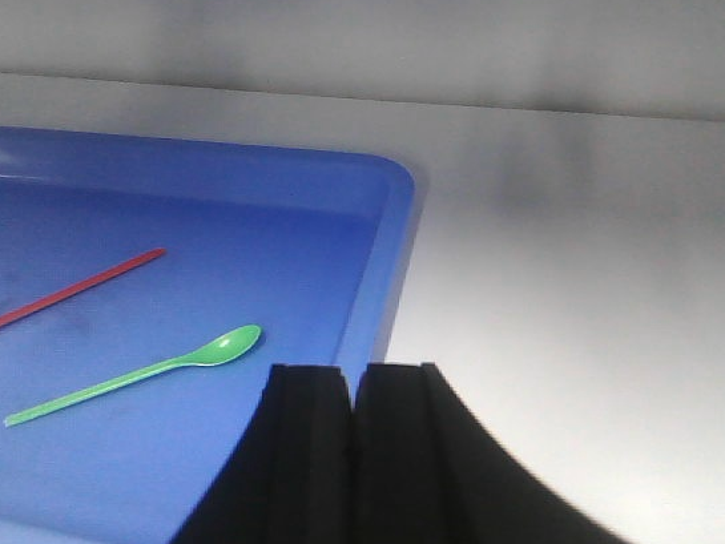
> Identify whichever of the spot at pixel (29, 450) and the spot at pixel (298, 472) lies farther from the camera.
the spot at pixel (29, 450)
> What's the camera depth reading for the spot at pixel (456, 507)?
The depth is 7.8cm.
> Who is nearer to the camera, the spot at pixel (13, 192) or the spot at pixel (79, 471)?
Should be the spot at pixel (79, 471).
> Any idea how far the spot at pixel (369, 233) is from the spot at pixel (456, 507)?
Approximately 30.7cm.
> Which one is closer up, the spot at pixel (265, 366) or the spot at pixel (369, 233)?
The nearer one is the spot at pixel (265, 366).
